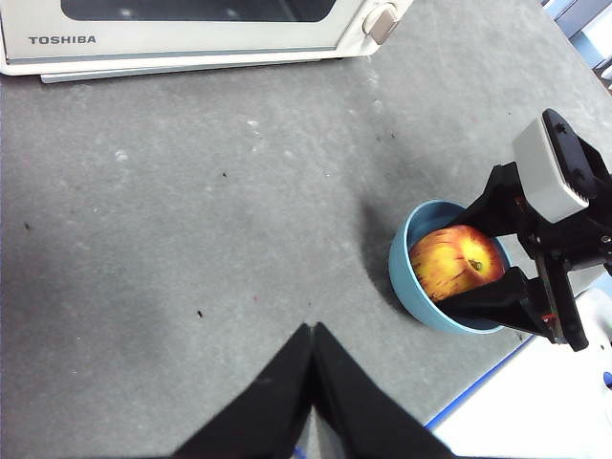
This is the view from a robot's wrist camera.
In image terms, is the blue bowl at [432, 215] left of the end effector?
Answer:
nope
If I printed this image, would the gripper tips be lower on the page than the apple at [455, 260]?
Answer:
yep
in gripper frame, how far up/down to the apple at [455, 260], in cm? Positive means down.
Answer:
7.3
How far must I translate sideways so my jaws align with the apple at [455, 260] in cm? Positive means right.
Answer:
11.2
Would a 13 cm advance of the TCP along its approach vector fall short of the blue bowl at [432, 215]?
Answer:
yep
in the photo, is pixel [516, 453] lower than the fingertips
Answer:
yep
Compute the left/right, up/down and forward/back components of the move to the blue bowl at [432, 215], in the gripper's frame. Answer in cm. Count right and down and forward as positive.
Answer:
10.8, 5.6, 27.3
